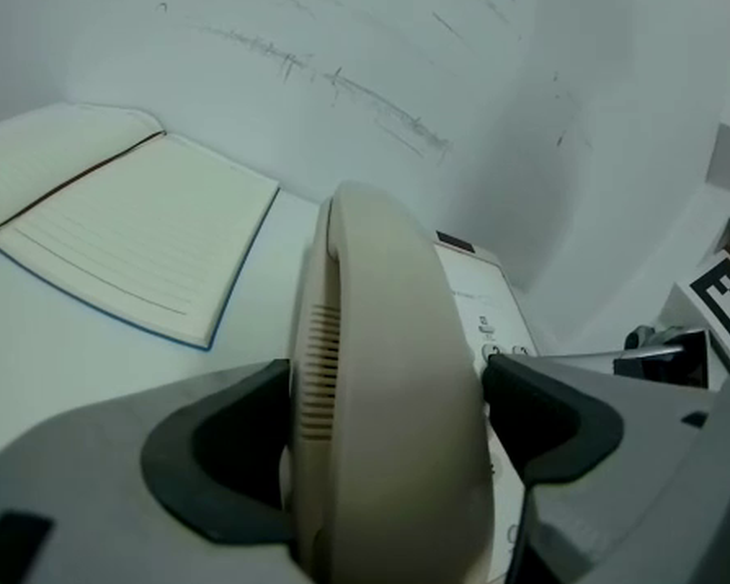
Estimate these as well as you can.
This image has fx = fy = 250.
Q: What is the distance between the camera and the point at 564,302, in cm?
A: Roughly 56.4 centimeters.
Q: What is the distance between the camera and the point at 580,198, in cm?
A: Roughly 33.7 centimeters.
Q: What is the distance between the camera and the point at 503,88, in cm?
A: Roughly 21.0 centimeters.
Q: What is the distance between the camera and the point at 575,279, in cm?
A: Roughly 50.5 centimeters.
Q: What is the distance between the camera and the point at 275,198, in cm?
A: Roughly 24.4 centimeters.
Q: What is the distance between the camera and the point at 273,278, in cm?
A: Roughly 18.0 centimeters.
